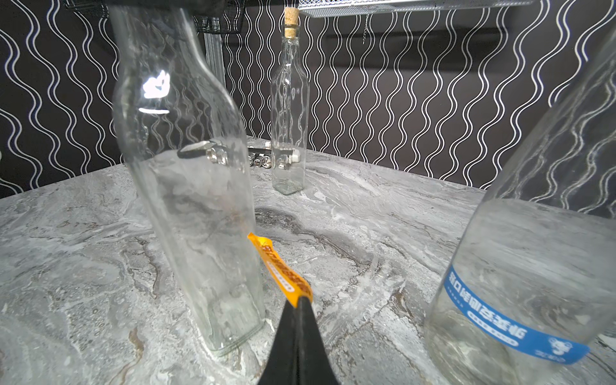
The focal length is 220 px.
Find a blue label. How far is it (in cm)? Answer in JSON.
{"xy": [527, 340], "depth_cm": 12.7}
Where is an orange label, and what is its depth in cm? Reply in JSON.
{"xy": [294, 285], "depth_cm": 10.1}
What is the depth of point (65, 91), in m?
0.455
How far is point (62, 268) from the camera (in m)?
0.255
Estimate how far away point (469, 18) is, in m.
0.428
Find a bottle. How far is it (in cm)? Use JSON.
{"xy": [289, 90], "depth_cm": 34.3}
